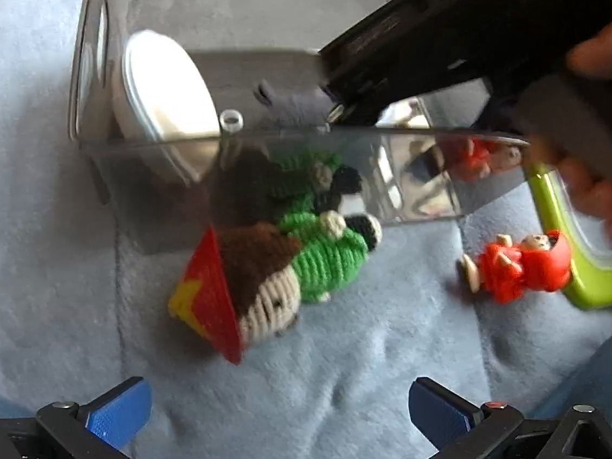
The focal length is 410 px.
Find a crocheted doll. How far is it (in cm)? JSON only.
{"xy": [245, 284], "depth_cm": 19.3}
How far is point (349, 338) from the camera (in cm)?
26.1
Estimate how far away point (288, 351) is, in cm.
25.1
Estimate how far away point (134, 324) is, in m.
0.235
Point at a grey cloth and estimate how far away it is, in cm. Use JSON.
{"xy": [32, 302], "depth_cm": 22.3}
